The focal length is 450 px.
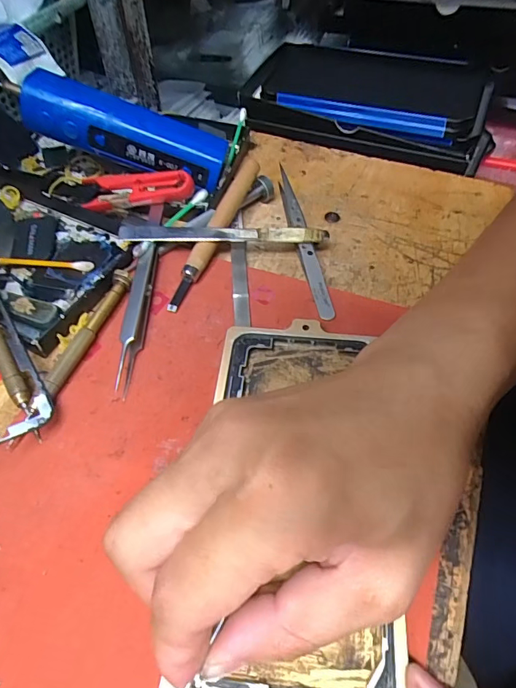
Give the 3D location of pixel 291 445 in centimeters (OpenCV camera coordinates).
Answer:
(1.0, 2.9, 12.7)

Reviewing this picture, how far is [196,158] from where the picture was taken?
0.299m

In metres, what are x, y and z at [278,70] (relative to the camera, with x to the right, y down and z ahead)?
(0.019, -0.250, 0.410)

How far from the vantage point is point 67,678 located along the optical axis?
0.530ft

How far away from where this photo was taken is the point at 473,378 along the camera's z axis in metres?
0.165

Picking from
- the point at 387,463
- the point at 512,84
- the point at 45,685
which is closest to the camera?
the point at 387,463

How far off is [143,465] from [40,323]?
0.332 feet

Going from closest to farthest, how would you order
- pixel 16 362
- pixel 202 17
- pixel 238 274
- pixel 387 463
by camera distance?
pixel 387 463
pixel 16 362
pixel 238 274
pixel 202 17

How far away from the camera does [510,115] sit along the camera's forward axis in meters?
0.414

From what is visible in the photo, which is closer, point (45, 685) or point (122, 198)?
point (45, 685)

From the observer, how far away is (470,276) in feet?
0.676

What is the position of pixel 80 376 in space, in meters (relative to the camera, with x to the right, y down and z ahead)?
(-0.093, 0.017, 0.234)

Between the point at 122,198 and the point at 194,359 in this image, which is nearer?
the point at 194,359

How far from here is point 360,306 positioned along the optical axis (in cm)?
26.3

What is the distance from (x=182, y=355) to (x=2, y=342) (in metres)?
0.092

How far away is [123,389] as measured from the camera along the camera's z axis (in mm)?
229

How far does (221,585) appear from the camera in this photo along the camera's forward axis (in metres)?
0.120

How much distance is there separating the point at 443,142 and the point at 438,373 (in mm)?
258

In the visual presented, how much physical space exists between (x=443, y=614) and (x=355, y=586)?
0.212ft

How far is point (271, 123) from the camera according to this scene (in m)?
0.373

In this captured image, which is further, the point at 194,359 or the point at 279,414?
the point at 194,359

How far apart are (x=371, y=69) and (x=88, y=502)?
0.412 meters

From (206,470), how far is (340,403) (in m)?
0.050
